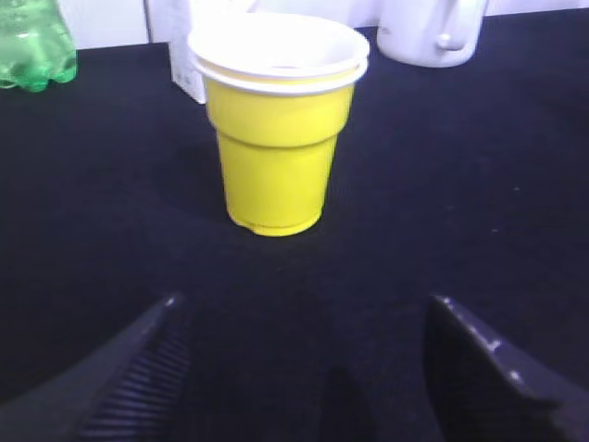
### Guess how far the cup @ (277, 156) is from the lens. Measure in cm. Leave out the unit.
17.9

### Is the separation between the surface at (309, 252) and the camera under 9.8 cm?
No

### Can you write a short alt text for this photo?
Yellow plastic cups with white rims stand on a dark surface, with a green bottle and white objects behind.

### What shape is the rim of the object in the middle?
Its rim is round.

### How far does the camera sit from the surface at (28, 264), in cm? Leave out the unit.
18.9

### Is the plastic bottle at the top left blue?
No, the bottle at the top left is green.

